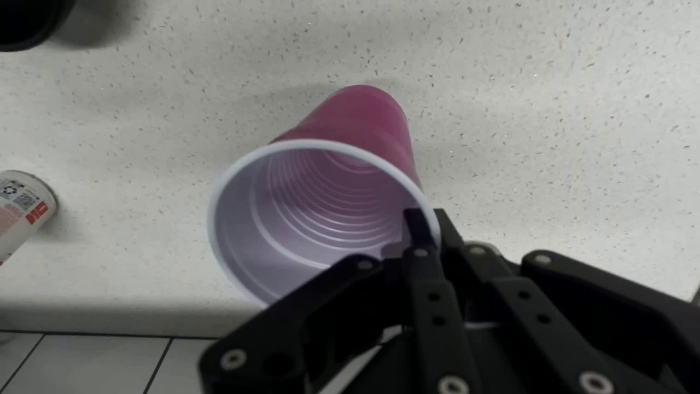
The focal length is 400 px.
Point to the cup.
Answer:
(366,117)

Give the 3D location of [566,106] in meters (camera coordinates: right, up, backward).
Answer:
(0.147, 0.059, -0.276)

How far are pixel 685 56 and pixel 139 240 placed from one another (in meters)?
0.484

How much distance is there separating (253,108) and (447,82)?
14.4cm

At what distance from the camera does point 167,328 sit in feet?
1.745

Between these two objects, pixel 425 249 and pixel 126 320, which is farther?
pixel 126 320

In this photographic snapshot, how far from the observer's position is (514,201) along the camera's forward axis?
33.3 cm

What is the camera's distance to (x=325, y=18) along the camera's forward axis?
10.07 inches

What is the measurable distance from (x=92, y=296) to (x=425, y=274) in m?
0.536

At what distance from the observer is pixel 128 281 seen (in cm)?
47.2

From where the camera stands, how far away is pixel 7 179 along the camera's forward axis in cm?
36.0

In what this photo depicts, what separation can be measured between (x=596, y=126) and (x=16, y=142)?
0.475 meters

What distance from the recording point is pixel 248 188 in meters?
0.182

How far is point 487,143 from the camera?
30.1 cm

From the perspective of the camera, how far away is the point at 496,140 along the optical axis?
299mm

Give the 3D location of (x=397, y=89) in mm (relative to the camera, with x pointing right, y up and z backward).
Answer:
(31, 72, -281)

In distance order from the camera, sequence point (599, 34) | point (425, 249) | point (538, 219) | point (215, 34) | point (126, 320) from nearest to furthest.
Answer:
point (425, 249) < point (599, 34) < point (215, 34) < point (538, 219) < point (126, 320)

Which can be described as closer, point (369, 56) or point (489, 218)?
point (369, 56)
